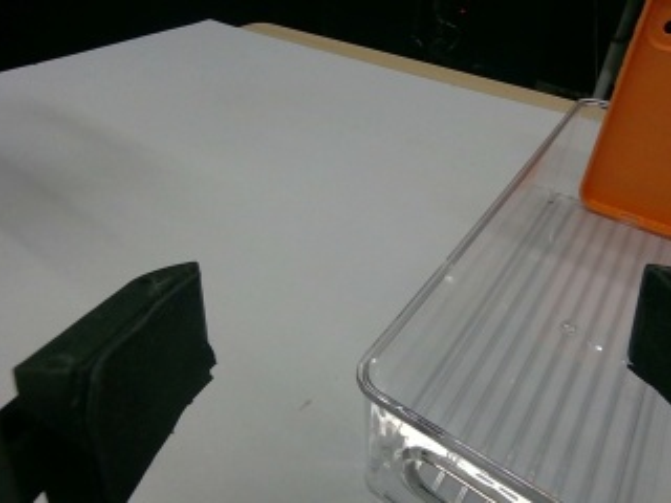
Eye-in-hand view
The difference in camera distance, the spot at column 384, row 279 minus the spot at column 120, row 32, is -0.880 metres.
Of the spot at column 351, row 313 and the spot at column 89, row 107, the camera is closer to the spot at column 351, row 313.
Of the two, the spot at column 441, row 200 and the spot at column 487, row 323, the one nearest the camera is the spot at column 487, row 323.
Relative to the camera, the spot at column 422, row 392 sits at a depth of 0.209 metres.
